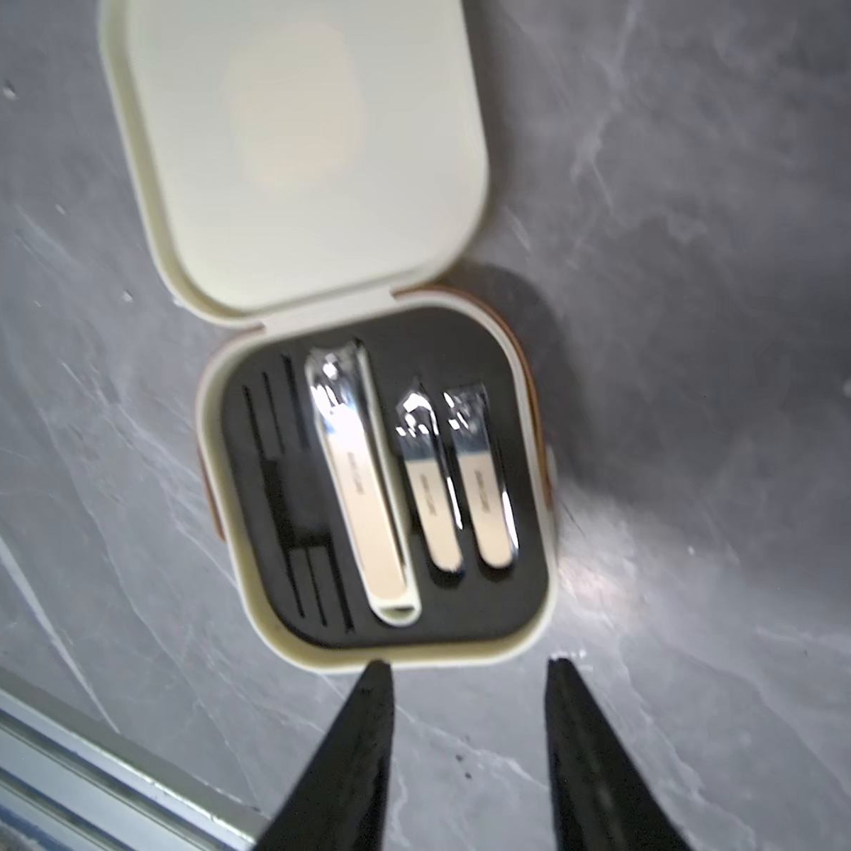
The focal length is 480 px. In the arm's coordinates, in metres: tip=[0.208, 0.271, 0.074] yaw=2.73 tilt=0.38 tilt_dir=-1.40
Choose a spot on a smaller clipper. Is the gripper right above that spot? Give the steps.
Smaller clipper: pixel (488, 501)
Where the gripper would land: (484, 572)
Gap right in the picture ~ 0.002 m
Gap up in the picture ~ 0.021 m
Picture right, in the arm's axes = (cos(yaw), sin(yaw)) = (cos(2.73), sin(2.73)) = (-0.916, 0.400)
Picture up, in the arm's axes = (-sin(yaw), cos(yaw)) = (-0.400, -0.916)
Move = gap right * picture right + gap up * picture up = 0.002 * (-0.916, 0.400) + 0.021 * (-0.400, -0.916) = (-0.010, -0.018) m
Target = tip + move = (0.208, 0.271) + (-0.010, -0.018) = (0.198, 0.253) m
Length of the move = sqrt((-0.010)**2 + (-0.018)**2) = 0.021 m
Lined up (within 0.02 m)? 0.021 >= 0.02, so no
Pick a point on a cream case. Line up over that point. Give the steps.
Cream case: pixel (299, 116)
Where the gripper would land: (484, 572)
Gap right in the picture ~ -0.061 m
Gap up in the picture ~ 0.126 m
Picture right, in the arm's axes = (cos(yaw), sin(yaw)) = (cos(2.73), sin(2.73)) = (-0.916, 0.400)
Picture up, in the arm's axes = (-sin(yaw), cos(yaw)) = (-0.400, -0.916)
Move = gap right * picture right + gap up * picture up = -0.061 * (-0.916, 0.400) + 0.126 * (-0.400, -0.916) = (0.005, -0.140) m
Target = tip + move = (0.208, 0.271) + (0.005, -0.140) = (0.213, 0.131) m
Length of the move = sqrt(0.005**2 + (-0.140)**2) = 0.140 m
Lined up already (within 0.02 m)? 0.140 >= 0.02, so no
